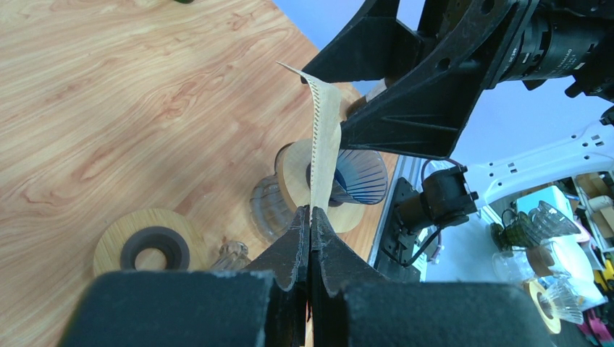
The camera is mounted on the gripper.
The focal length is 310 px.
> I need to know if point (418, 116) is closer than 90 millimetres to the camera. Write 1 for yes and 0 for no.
0
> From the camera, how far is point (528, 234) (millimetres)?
759 millimetres, roughly.
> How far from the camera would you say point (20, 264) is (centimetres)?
Depth: 25.3 centimetres.
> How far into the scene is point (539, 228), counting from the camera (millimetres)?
It's about 746 millimetres away.
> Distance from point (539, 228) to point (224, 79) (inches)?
Straight line: 30.9 inches.
